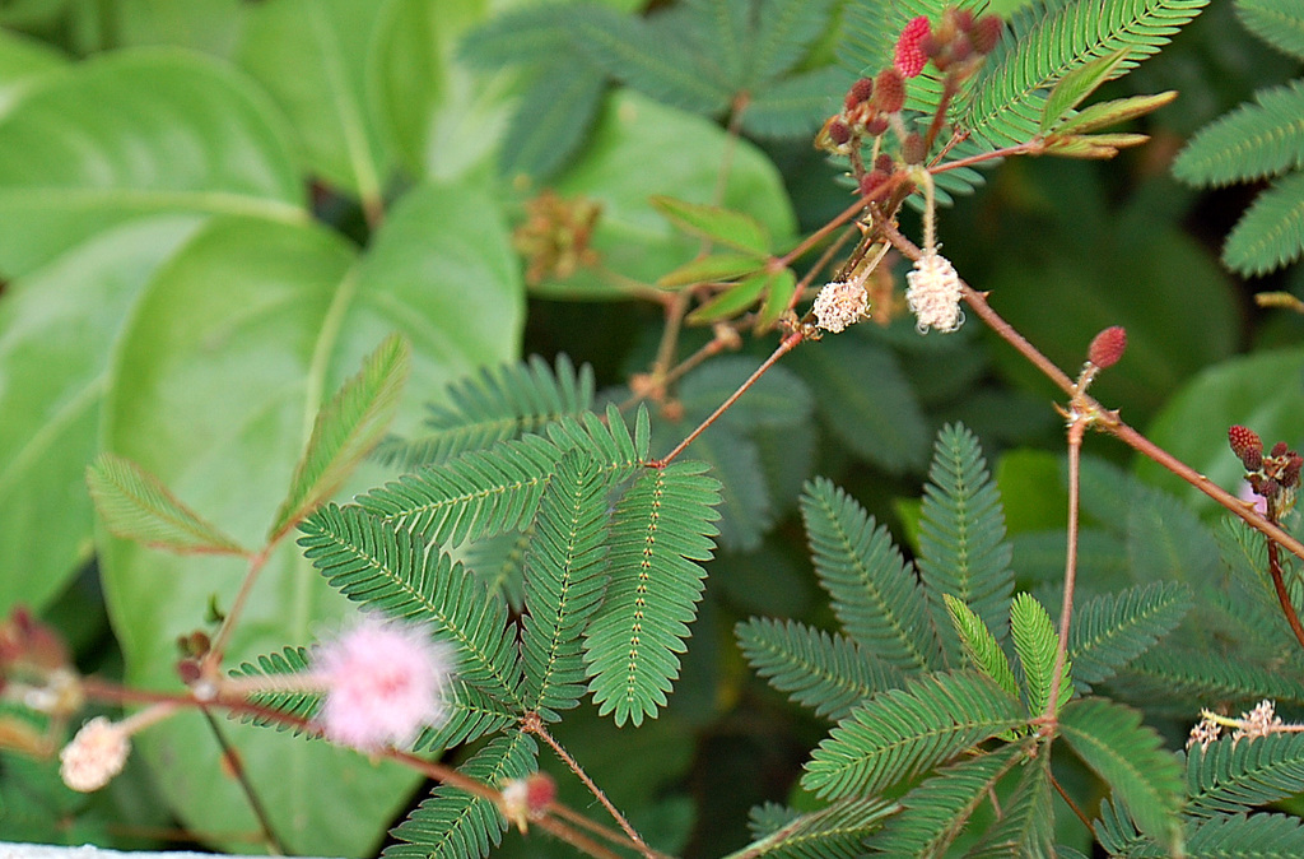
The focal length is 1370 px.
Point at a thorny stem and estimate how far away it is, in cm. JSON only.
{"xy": [1069, 567], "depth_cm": 22.1}
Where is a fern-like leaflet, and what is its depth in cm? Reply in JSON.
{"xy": [650, 588], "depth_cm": 22.5}
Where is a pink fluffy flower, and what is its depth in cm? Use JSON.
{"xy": [381, 683], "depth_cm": 18.4}
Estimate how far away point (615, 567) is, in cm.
23.0
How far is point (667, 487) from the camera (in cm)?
23.2
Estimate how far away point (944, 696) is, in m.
0.216
